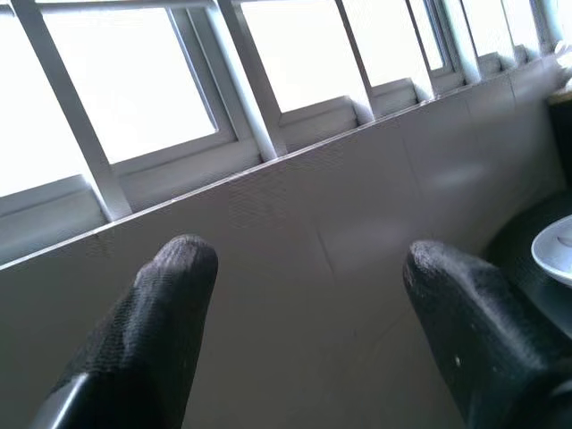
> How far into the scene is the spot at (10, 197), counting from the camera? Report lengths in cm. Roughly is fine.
33 cm
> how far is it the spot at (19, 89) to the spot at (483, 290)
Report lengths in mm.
431 mm
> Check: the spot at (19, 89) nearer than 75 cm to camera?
yep
